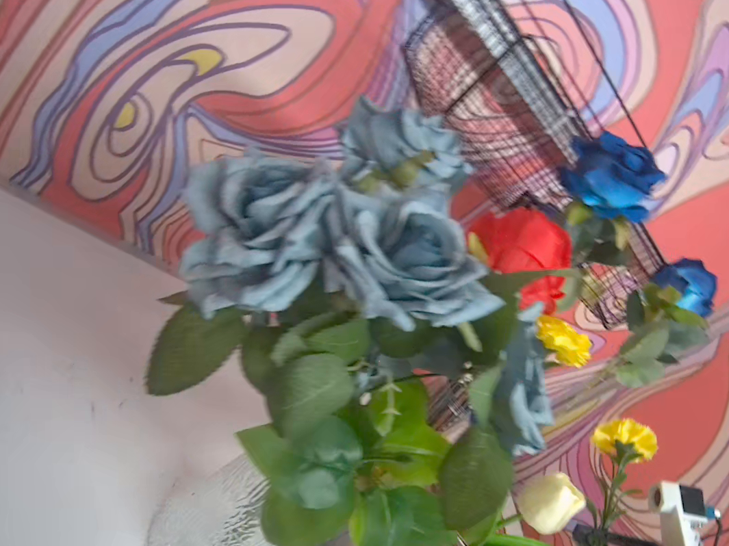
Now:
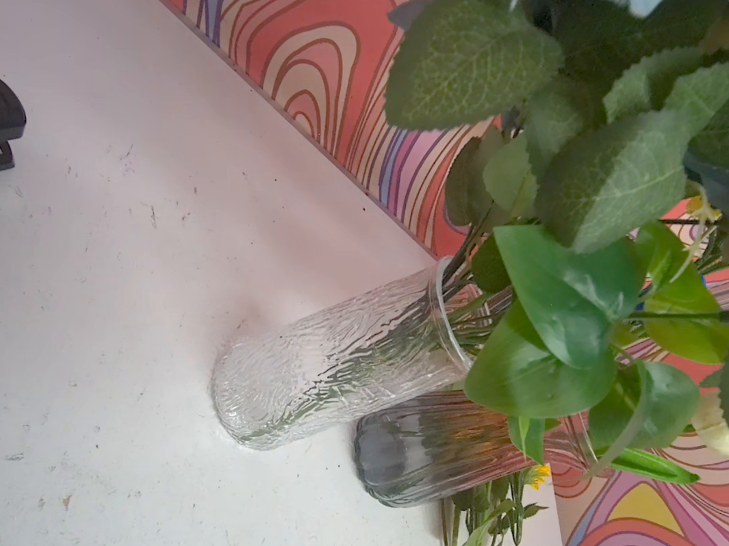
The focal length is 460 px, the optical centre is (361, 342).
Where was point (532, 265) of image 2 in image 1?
[269, 450]
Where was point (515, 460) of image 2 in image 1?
out of view
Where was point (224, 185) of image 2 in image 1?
hidden
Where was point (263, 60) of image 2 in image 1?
hidden
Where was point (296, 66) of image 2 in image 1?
hidden
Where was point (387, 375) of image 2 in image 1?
hidden
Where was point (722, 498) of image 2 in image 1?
out of view
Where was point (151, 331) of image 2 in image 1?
[92, 507]
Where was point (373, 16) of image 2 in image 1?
hidden
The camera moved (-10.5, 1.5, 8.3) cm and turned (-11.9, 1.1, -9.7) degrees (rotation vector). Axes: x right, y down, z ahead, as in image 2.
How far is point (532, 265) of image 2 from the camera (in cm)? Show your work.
In image 1: (269, 450)
Lens distortion: small, but non-square pixels can throw off triangulation
Estimated depth ≈ 14.0 cm
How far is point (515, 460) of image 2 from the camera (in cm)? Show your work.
In image 1: out of view, so can't triangulate
Estimated depth ≈ 38.0 cm
